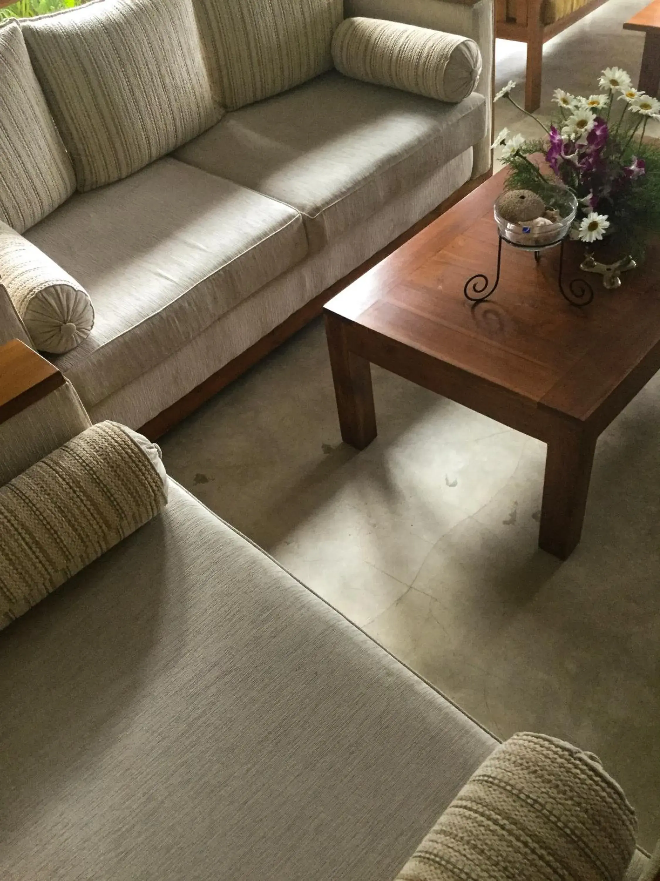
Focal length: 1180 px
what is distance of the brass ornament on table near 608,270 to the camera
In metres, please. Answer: Approximately 2.128 m
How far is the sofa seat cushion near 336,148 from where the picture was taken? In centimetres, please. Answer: Approximately 259.6 cm
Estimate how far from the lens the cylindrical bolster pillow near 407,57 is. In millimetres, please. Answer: Approximately 2652 mm
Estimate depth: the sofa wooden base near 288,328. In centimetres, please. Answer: Approximately 258.0 cm
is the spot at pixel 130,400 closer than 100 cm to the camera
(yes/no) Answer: No
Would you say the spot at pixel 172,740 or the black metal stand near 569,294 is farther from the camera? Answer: The black metal stand near 569,294
